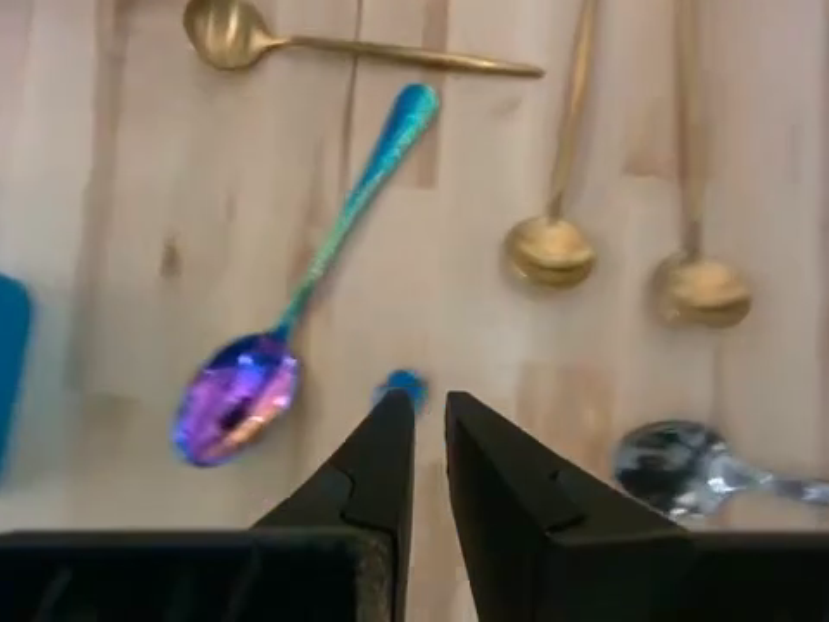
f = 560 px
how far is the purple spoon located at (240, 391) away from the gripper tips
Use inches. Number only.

5.8

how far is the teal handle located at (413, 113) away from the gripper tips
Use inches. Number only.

7.9

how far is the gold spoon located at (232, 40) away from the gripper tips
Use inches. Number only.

9.5

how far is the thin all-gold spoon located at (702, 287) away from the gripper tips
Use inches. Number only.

7.4

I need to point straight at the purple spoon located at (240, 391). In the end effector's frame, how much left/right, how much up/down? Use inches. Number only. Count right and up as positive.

[-2.7, -2.2]

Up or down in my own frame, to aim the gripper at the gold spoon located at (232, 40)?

up

